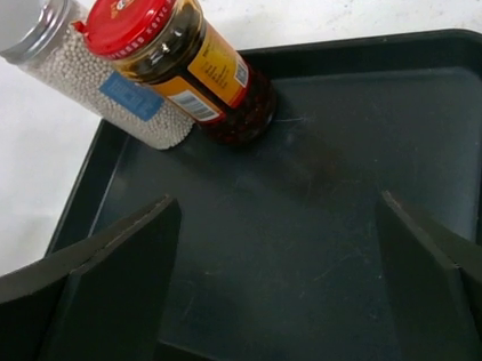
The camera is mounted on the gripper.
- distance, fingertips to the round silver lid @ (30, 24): 222 millimetres
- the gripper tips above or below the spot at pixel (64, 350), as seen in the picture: above
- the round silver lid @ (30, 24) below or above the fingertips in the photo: above
